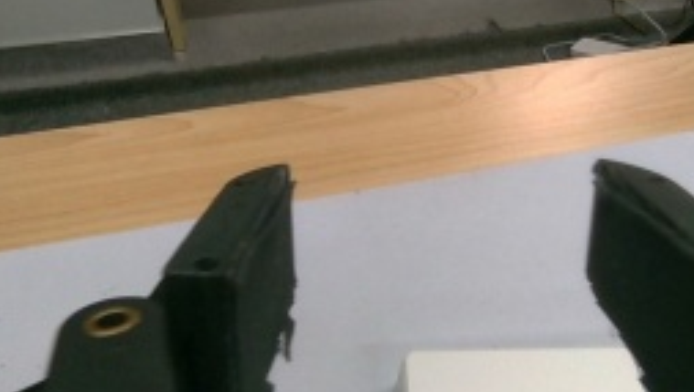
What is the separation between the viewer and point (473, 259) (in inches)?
9.90

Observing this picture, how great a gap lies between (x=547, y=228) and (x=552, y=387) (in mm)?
91

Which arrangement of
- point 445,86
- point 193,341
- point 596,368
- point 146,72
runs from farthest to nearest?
point 146,72
point 445,86
point 596,368
point 193,341

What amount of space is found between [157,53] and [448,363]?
1340 mm

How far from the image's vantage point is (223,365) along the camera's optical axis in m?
0.07

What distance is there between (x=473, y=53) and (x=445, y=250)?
4.088 feet

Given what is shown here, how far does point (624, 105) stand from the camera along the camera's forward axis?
1.154ft

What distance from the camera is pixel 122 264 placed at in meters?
0.25

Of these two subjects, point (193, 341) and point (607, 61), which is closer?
point (193, 341)

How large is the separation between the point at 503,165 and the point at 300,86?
107.7cm

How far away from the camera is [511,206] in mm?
270

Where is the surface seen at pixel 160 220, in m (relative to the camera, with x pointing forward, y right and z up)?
(0.292, -0.089, -0.012)

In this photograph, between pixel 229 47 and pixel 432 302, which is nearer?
pixel 432 302

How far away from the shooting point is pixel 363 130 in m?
0.34

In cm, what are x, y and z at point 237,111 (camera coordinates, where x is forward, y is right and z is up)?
(34.4, -6.2, 4.9)

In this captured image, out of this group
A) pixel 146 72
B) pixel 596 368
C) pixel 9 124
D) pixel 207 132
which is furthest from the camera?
pixel 146 72

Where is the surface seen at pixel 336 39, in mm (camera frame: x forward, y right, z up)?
(1441, -25, 381)

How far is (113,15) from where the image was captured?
50.18 inches

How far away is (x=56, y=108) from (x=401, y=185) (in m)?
1.19

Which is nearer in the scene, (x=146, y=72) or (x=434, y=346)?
(x=434, y=346)

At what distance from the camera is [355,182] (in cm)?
30.9

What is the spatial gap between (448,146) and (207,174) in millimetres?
130

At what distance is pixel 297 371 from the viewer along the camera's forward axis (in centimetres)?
21.9
